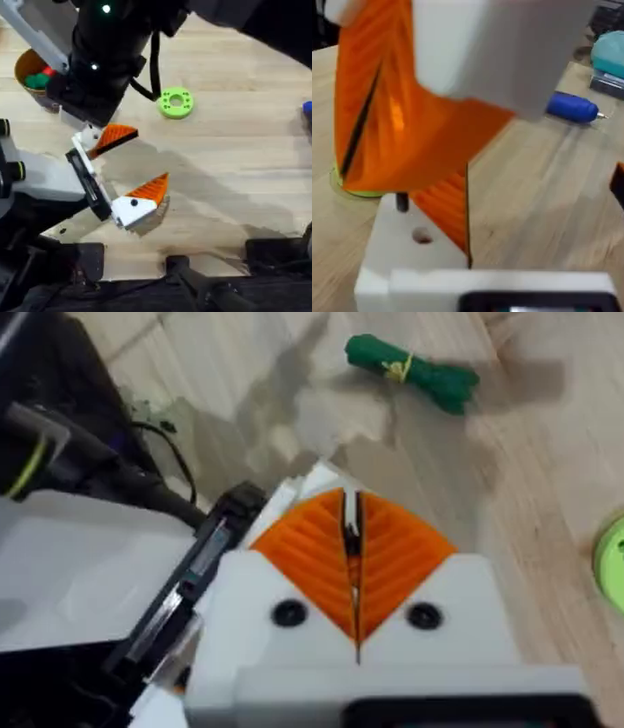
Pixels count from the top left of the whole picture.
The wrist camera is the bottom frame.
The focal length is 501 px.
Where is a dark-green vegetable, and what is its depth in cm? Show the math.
Pixel: (413, 368)
Endpoints: (351, 336), (472, 397)
Apparent size = √((472 - 351)² + (397 - 336)²) = 136 px
Physical size ≈ 9.8 cm
Depth = focal length × physical size / apparent size = 501 × 9.8 / 136 = 36.1 cm
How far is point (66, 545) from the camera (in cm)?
17.4
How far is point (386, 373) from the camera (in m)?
0.37
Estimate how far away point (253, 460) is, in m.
0.41
